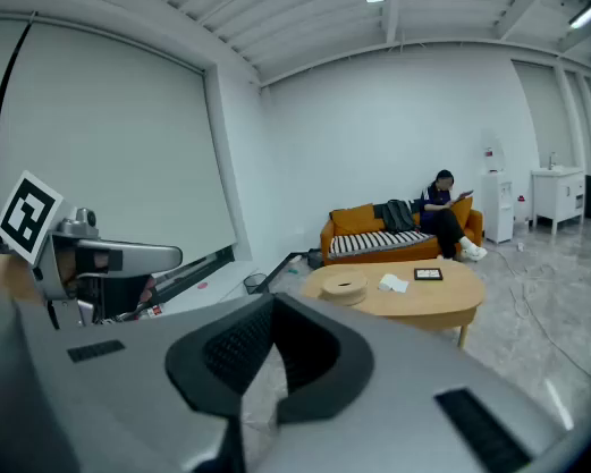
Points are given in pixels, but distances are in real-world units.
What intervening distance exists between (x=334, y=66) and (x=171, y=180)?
2.511 metres

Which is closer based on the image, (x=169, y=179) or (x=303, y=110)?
(x=169, y=179)

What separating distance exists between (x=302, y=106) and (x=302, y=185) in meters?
1.144

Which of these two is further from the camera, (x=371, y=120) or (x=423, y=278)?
(x=371, y=120)

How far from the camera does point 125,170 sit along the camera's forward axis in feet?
2.379

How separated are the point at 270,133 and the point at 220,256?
188.3cm

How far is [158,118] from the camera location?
877 mm

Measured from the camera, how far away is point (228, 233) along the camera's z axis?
1596 mm

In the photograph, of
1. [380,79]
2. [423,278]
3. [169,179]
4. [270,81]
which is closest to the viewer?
[423,278]

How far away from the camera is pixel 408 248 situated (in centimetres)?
152.5

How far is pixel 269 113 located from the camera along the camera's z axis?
213.4 centimetres

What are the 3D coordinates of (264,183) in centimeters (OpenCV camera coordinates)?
(-37.2, -65.5, 199.8)

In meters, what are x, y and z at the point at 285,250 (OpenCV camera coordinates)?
(-0.143, 0.195, 2.434)

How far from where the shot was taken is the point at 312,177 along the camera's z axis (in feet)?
7.387

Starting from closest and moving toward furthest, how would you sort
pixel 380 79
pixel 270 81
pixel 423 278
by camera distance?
pixel 423 278, pixel 380 79, pixel 270 81

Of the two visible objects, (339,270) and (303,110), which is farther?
(303,110)

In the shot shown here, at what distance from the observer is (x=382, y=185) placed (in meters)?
1.992

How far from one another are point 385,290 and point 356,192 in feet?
5.182

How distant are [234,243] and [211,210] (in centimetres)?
45.6

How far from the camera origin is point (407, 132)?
1688mm

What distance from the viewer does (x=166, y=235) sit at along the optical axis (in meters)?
1.014

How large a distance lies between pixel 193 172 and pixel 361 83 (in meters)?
2.320

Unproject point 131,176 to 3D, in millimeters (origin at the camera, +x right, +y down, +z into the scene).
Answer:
(-1064, -360, 764)
